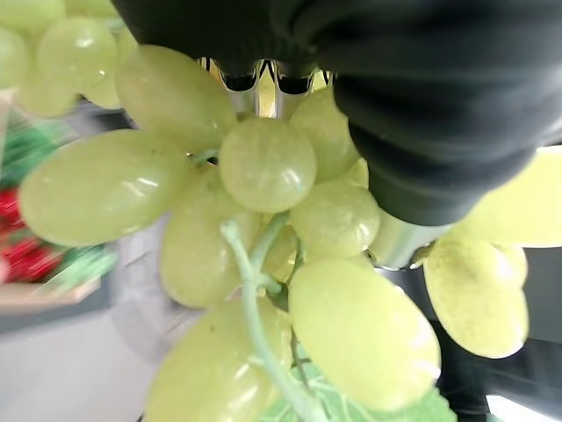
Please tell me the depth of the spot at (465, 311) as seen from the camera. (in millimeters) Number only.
106
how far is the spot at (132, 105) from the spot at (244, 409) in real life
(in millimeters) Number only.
96
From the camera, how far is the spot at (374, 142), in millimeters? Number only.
70
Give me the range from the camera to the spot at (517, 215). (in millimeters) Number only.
99
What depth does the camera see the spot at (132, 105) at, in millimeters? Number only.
87
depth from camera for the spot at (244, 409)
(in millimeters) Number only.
75
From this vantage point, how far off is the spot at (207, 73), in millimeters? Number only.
87
